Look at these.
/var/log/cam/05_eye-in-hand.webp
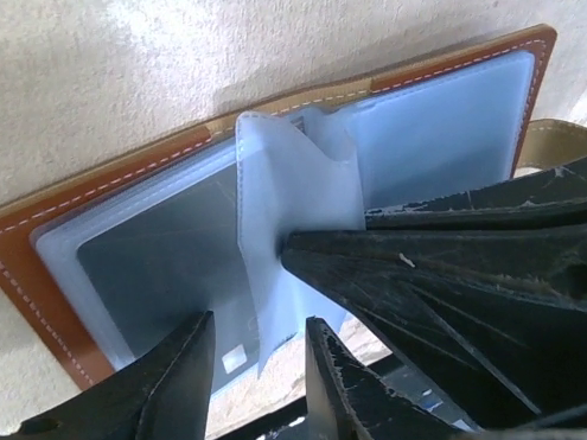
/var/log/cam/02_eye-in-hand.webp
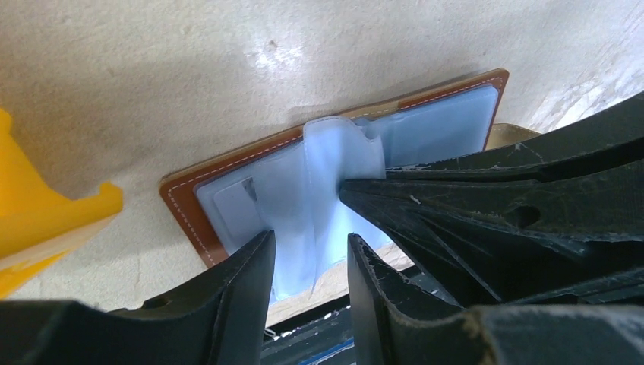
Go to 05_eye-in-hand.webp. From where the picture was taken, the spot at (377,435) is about seven centimetres away.
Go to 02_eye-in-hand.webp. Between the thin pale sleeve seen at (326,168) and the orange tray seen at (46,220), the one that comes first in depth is the orange tray.
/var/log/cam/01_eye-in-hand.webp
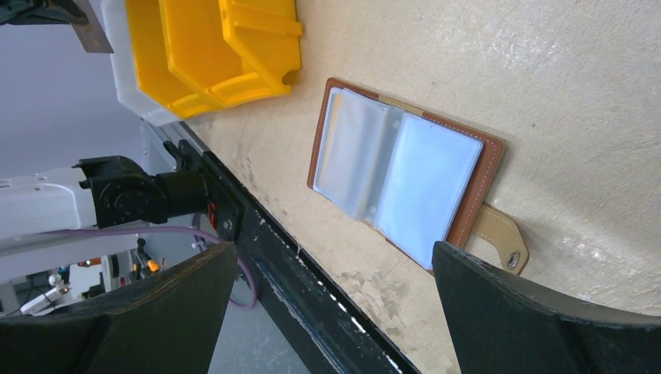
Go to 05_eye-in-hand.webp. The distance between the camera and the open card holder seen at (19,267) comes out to eleven centimetres.
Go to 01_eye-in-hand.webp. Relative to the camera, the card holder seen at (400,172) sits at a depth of twenty-four centimetres.
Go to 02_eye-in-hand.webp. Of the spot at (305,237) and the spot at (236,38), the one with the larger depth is the spot at (305,237).
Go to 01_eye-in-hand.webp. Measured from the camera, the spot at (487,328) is nine centimetres away.
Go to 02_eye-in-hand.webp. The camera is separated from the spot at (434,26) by thirteen centimetres.
